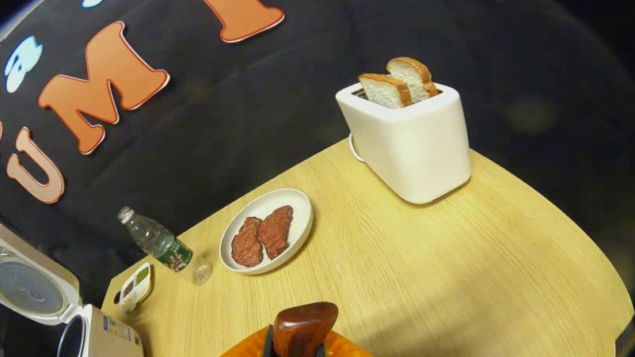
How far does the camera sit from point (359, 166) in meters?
0.498

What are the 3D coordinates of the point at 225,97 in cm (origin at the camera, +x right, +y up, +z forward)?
(-21.4, 23.0, 56.1)

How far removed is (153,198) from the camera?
0.641 m

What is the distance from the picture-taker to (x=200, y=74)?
513 millimetres

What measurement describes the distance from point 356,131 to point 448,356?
0.369 metres

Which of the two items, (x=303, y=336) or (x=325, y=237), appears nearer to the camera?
(x=303, y=336)

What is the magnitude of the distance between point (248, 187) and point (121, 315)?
569 mm

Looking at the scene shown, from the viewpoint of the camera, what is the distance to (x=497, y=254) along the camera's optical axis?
0.740 ft

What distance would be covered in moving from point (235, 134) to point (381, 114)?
43.8 centimetres

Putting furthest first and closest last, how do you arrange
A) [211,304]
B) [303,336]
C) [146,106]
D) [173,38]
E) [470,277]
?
[146,106] → [173,38] → [211,304] → [470,277] → [303,336]

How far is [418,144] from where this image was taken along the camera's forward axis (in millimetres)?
278

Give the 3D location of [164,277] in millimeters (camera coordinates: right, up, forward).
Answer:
(-376, -266, 498)

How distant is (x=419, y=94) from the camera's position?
0.282 meters

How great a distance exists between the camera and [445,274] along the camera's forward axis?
24.2 centimetres

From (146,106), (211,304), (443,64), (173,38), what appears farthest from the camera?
(443,64)

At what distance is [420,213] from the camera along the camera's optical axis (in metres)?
0.334

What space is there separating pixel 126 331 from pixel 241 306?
0.860 feet

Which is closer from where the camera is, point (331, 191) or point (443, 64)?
point (331, 191)

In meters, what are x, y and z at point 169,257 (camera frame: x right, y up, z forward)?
(-0.262, -0.153, 0.376)

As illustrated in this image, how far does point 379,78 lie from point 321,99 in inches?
13.69

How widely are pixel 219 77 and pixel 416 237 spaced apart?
554mm

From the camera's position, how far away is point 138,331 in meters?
0.364

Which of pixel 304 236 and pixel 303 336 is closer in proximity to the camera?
pixel 303 336
